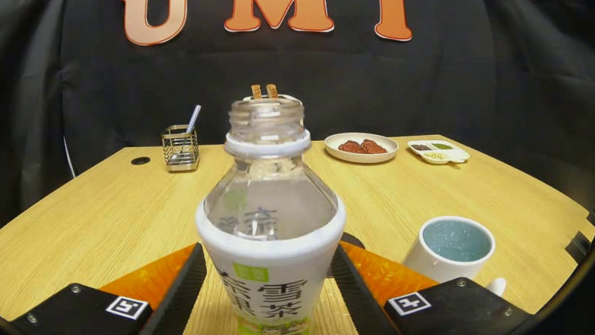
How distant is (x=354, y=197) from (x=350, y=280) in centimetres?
28.7

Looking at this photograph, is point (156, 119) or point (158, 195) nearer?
point (158, 195)

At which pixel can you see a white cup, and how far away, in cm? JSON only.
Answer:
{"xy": [452, 249], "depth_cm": 19.2}

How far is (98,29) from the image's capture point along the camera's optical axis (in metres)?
0.49

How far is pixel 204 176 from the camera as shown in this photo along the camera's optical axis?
44.1 cm

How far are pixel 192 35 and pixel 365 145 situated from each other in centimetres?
59.9

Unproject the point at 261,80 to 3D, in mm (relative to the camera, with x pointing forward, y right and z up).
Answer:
(663, -100, 283)

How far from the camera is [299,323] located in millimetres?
136

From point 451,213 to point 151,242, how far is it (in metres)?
0.43

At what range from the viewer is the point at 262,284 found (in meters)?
0.10

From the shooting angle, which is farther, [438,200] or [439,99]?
[439,99]

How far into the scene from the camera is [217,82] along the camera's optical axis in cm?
64.5

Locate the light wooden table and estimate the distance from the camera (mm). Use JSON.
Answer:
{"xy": [117, 217], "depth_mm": 286}

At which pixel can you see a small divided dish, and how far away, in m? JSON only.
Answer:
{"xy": [438, 150], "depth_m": 0.585}

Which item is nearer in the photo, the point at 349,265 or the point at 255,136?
the point at 255,136

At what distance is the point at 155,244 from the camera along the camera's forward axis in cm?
25.5

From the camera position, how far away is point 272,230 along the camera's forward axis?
0.302 feet

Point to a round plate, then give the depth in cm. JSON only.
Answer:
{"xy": [361, 147], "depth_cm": 59.3}

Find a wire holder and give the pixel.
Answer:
(180, 147)

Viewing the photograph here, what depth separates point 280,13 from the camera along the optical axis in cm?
58.7

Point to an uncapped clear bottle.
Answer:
[267, 202]

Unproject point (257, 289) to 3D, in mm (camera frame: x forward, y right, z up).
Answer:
(102, -17, -66)

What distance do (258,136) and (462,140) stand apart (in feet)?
3.51
